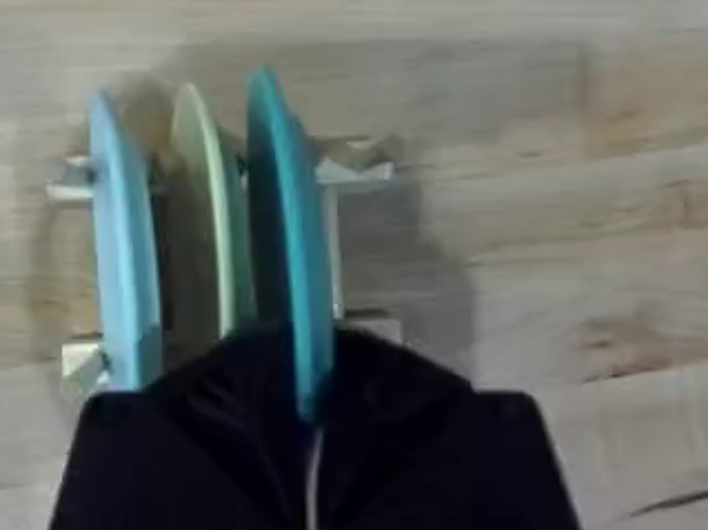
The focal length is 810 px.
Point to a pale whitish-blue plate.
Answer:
[116,229]

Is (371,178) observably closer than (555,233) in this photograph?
Yes

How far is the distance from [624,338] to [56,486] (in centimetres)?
23.6

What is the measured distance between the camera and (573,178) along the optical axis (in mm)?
335

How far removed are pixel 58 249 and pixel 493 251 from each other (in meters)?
0.170

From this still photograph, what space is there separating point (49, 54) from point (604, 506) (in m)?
0.287

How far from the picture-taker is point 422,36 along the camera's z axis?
320 millimetres

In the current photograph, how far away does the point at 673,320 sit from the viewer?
1.138 feet

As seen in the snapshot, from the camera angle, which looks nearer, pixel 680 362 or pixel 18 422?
pixel 18 422

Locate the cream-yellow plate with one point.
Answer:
[198,209]

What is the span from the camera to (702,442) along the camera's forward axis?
1.157 ft

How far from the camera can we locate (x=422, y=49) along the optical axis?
321 mm

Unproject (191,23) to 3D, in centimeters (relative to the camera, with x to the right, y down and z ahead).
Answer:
(-6.1, -9.1, 30.4)

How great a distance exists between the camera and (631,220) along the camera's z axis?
34.1 centimetres

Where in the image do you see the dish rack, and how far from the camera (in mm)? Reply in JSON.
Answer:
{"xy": [349, 176], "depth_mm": 305}

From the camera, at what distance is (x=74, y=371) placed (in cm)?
29.4

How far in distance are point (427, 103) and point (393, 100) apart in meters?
0.013

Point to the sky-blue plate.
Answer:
[282,209]

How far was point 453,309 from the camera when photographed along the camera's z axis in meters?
0.329

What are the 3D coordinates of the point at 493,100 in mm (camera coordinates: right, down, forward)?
(55, -65, 327)
